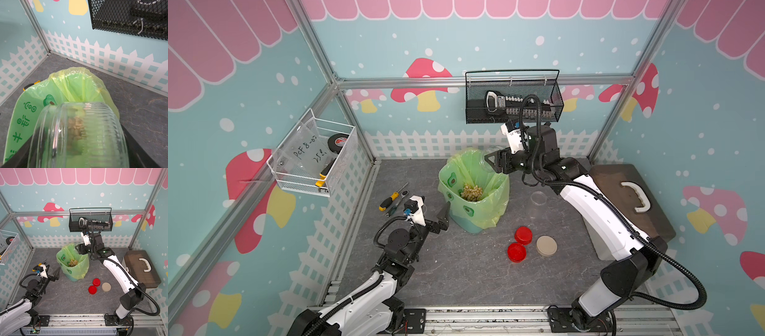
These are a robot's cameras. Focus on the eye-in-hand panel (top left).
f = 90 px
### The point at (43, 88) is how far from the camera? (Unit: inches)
9.8 inches

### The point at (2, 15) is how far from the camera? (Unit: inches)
18.2 inches

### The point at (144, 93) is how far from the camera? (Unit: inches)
18.6 inches

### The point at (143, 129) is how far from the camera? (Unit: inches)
15.6 inches

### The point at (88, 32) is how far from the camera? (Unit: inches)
18.7 inches

